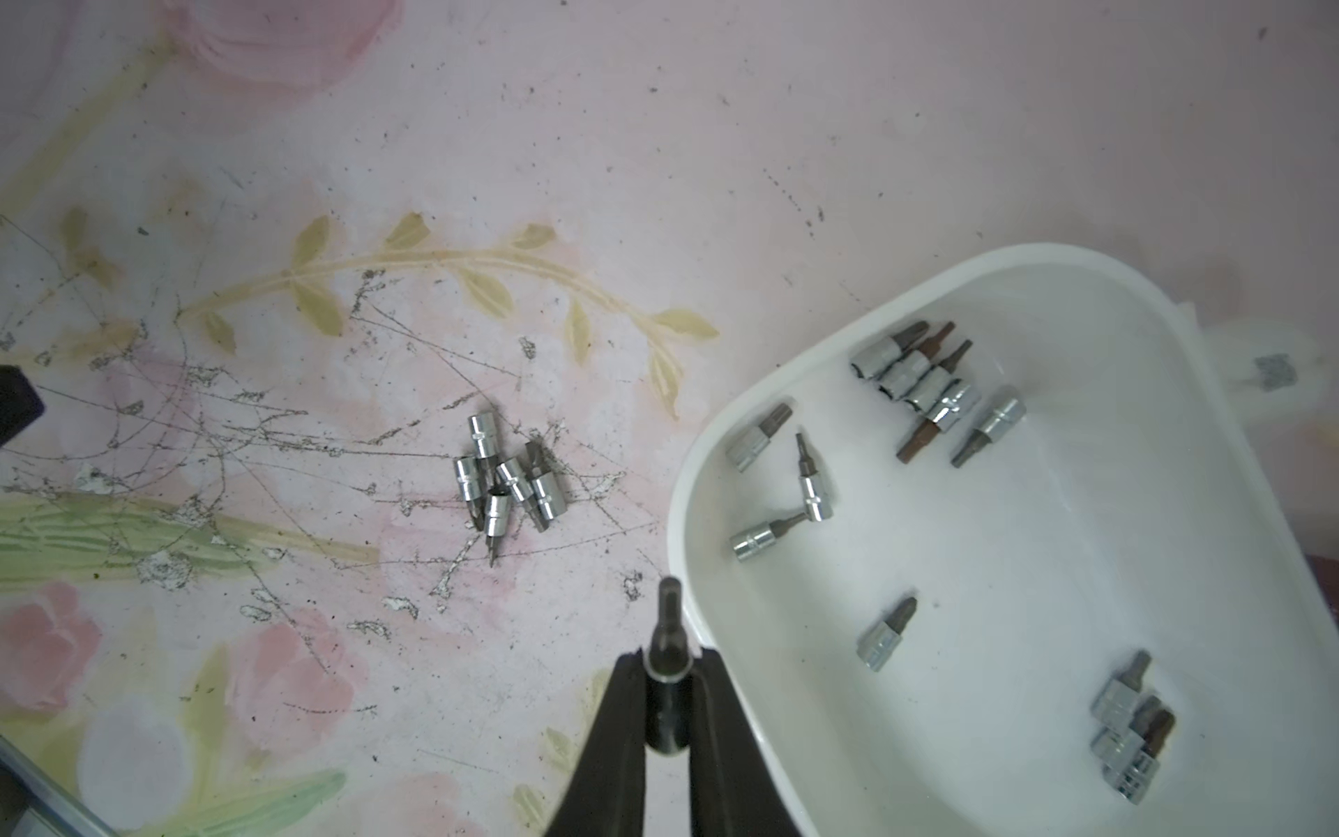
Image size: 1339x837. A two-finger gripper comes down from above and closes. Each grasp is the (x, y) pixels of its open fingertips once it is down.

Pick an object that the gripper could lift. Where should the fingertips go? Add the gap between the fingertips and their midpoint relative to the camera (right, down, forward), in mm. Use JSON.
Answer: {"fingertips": [[445, 518], [575, 450]], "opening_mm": 67, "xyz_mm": [-70, 32, 212]}

